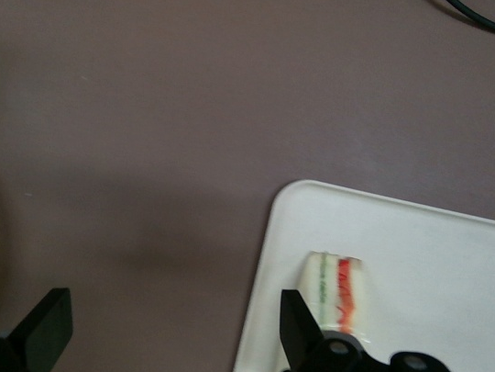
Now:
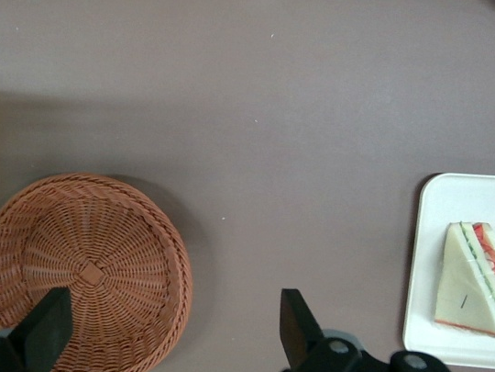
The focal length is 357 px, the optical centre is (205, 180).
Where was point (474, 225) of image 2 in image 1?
[341, 259]
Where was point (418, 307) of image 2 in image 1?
[255, 359]
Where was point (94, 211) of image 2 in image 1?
out of view
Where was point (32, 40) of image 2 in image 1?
out of view
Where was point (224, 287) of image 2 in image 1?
[16, 284]
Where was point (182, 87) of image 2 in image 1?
[7, 25]
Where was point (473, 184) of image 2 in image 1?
[347, 201]
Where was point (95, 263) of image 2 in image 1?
out of view
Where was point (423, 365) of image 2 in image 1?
on the gripper
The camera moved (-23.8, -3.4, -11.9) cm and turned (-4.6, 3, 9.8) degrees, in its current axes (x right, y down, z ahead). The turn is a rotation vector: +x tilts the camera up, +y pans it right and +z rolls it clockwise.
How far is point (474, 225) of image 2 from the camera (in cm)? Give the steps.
In image 1: (341, 259)
Lens distortion: small
Corrected for the turn = (341, 259) rotated by (4.6, -3, -9.8) degrees = (327, 206)
Disparity in x = 327 - 474 = -147 px
Pixels from centre = 327 - 205 = 122 px
Depth = (focal length * move right - pixels from centre * move ahead) / disparity = (357 * (-23.8) - 122 * (-11.9)) / (-147) = (-8496.6 - (-1451.8)) / (-147) = -7044.8 / (-147) = 47.9 cm
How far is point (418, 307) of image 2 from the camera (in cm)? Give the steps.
In image 1: (255, 359)
Lens distortion: small
Corrected for the turn = (255, 359) rotated by (4.6, -3, -9.8) degrees = (261, 314)
Disparity in x = 261 - 418 = -157 px
Pixels from centre = 261 - 205 = 56 px
Depth = (focal length * move right - pixels from centre * move ahead) / disparity = (357 * (-23.8) - 56 * (-11.9)) / (-157) = (-8496.6 - (-666.4)) / (-157) = -7830.2 / (-157) = 49.9 cm
